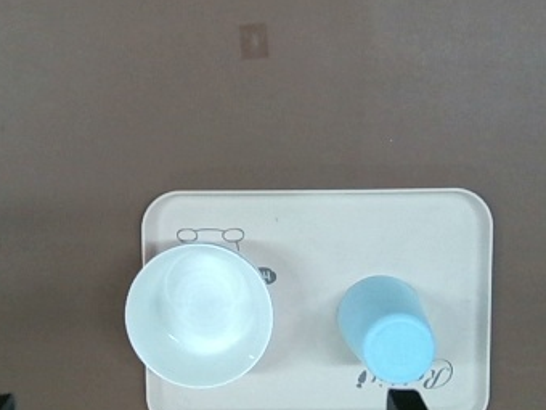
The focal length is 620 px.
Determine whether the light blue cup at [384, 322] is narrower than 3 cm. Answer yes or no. no
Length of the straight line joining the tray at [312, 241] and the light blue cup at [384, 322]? The distance is about 10.7 cm.
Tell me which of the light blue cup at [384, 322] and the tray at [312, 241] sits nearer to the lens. It's the light blue cup.
